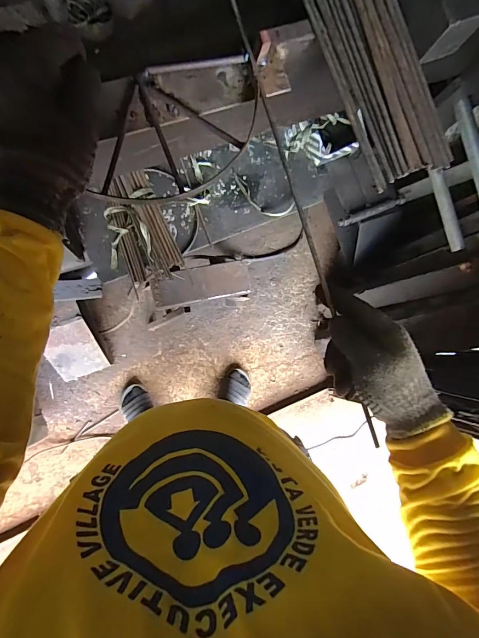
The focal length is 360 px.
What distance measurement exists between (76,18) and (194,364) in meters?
1.175

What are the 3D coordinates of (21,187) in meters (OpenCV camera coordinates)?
(-0.173, -0.101, 0.285)

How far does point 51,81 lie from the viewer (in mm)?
291

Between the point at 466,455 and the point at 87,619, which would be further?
the point at 466,455

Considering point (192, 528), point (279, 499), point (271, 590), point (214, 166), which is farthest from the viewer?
point (214, 166)

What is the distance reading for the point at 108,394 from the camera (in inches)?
48.88

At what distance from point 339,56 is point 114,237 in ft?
2.086

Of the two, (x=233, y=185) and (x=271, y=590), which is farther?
(x=233, y=185)

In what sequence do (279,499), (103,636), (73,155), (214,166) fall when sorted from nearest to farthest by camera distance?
(103,636) → (279,499) → (73,155) → (214,166)

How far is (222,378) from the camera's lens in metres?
1.306

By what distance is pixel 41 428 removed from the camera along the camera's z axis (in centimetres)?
111.5

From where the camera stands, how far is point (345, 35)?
397 millimetres

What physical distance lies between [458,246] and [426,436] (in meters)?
0.599

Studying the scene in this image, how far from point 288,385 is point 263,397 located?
106 millimetres

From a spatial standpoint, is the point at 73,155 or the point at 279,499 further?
the point at 73,155

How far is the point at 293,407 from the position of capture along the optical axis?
4.470 ft

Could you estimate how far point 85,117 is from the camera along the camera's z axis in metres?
0.303

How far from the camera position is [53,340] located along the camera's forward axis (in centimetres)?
101.6

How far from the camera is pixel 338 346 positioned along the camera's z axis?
14.14 inches

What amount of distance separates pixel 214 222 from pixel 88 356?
0.575 meters

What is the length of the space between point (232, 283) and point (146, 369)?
48.4 centimetres

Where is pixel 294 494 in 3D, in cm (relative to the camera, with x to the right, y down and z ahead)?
(4.3, 14.4, 27.4)

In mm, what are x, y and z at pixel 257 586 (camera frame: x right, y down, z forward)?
(10, 149, 183)
